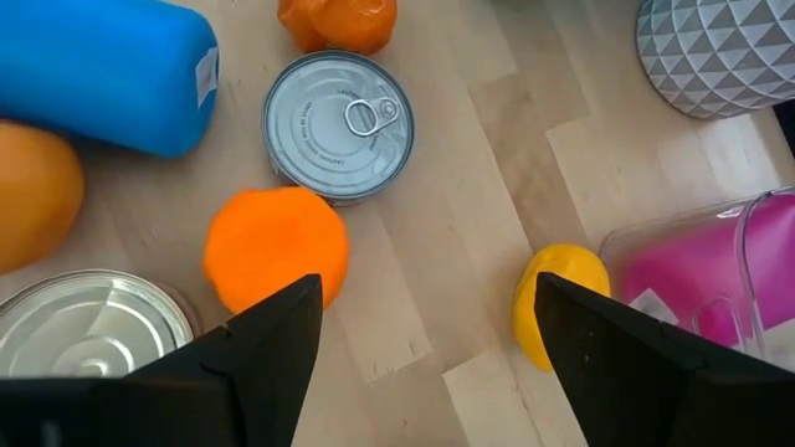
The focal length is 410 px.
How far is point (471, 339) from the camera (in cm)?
26.7
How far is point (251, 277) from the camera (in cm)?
18.3
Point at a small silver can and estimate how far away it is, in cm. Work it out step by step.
Pixel: (338, 117)
Edges: (270, 92), (406, 158)
Size in pixels = sqrt((406 - 270)^2 + (158 - 92)^2) = 151 px
Physical size ≈ 8.4 cm
Distance = focal length * physical size / size in pixels = 410 * 8.4 / 151 = 22.8 cm
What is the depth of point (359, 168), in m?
0.23
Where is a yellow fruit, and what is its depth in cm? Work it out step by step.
Pixel: (40, 165)
Edges: (42, 130), (42, 257)
Size in pixels = 257 - 130 = 127 px
Physical size ≈ 5.5 cm
Distance = focal length * physical size / size in pixels = 410 * 5.5 / 127 = 17.8 cm
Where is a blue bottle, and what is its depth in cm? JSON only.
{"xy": [108, 61], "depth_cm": 16.6}
